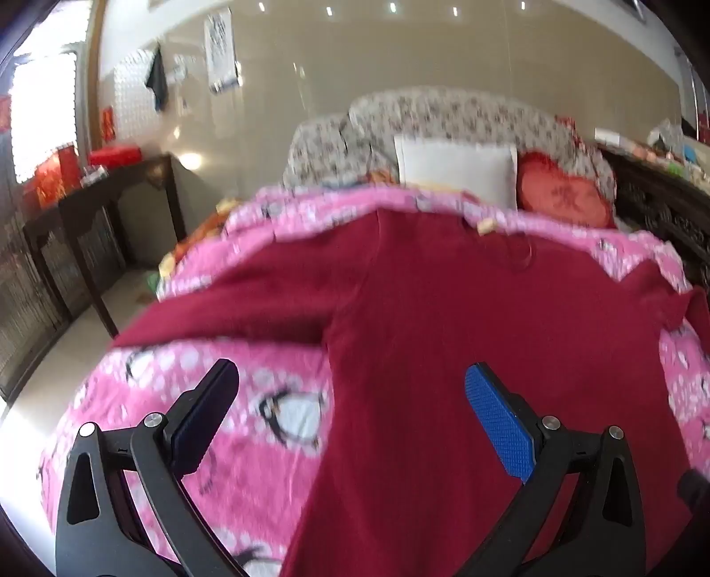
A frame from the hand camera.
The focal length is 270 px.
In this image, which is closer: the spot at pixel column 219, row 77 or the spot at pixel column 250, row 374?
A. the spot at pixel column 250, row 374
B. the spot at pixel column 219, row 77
A

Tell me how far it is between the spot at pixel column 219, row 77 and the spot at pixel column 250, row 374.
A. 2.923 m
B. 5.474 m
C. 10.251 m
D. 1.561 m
D

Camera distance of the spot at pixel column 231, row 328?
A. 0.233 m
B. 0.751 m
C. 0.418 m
A

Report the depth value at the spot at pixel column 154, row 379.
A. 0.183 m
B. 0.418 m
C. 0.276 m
A

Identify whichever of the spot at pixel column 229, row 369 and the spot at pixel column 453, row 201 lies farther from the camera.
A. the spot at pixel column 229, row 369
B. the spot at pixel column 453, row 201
B

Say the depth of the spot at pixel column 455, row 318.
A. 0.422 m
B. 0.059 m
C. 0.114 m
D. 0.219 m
D

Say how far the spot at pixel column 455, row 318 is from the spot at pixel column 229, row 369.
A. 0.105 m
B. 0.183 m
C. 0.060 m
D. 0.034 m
B

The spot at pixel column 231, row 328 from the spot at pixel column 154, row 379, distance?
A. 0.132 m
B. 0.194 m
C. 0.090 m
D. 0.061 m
C

